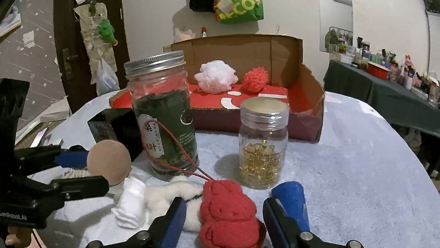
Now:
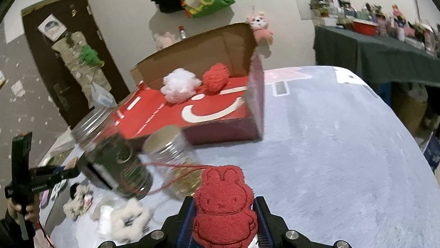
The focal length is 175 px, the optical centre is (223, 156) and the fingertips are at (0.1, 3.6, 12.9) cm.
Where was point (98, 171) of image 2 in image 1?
[142, 127]
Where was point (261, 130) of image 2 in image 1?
[320, 133]
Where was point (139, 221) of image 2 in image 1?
[195, 204]
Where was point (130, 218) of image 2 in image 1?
[178, 199]
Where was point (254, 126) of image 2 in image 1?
[319, 128]
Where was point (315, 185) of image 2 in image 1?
[371, 184]
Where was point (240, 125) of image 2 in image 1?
[309, 123]
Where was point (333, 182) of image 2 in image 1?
[382, 183]
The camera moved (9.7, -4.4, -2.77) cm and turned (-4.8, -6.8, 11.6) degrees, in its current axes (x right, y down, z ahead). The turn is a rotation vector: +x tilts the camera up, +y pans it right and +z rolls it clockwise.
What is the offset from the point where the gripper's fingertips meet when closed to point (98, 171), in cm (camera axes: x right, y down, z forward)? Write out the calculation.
Match in image 1: (142, 127)
Lens distortion: too large to triangulate
Depth by eye ≈ 17.7 cm
Right of the camera ≈ -15.6 cm
Down from the camera ≈ 1.8 cm
Offset = (right, down, depth) - fingertips = (-15.6, 1.8, 17.7) - (0.1, 3.6, 12.9) = (-15.7, -1.8, 4.8) cm
Between the fingers? no
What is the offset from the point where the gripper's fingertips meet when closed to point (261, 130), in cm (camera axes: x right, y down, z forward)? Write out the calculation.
Match in image 1: (320, 133)
Lens distortion: too large to triangulate
Depth by eye ≈ 22.1 cm
Right of the camera ≈ 4.9 cm
Down from the camera ≈ -3.4 cm
Offset = (right, down, depth) - fingertips = (4.9, -3.4, 22.1) - (0.1, 3.6, 12.9) = (4.8, -7.0, 9.2) cm
Between the fingers? no
